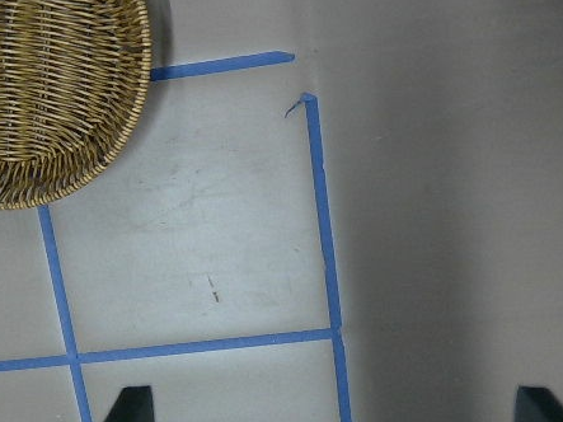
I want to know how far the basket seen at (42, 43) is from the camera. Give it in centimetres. about 45.6 cm
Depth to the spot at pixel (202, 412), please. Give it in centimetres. about 52.0 cm
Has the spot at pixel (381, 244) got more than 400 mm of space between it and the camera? yes
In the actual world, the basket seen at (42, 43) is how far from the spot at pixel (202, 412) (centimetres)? about 33.6 cm
